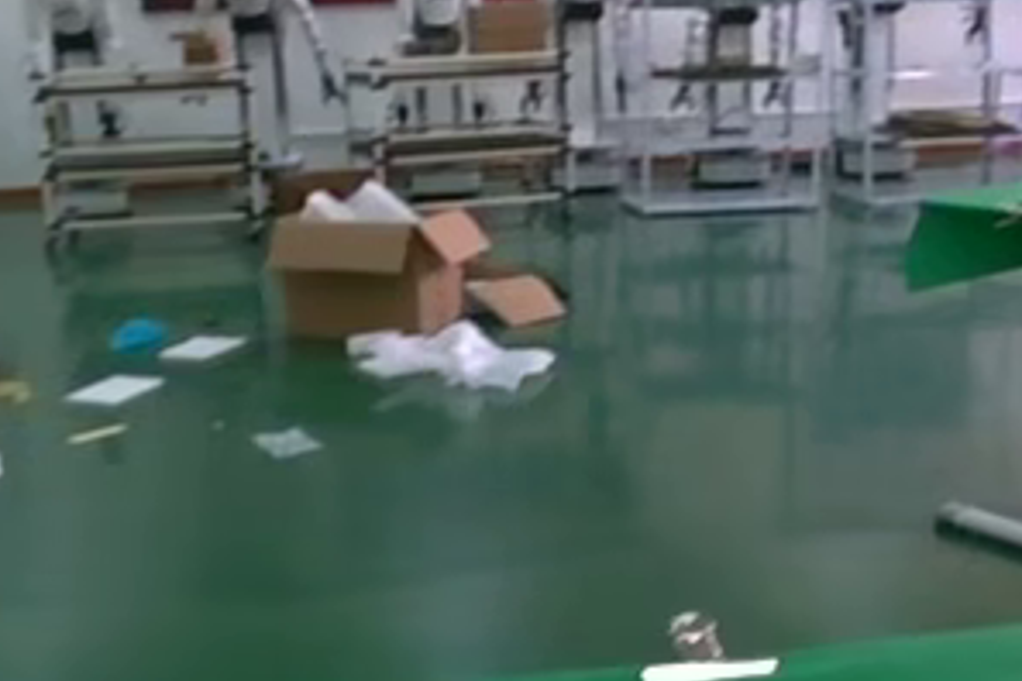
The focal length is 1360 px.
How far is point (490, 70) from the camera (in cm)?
719.5
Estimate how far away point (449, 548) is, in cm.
297.4
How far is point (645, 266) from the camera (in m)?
5.70
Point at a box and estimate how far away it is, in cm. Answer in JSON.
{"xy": [352, 276], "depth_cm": 455.1}
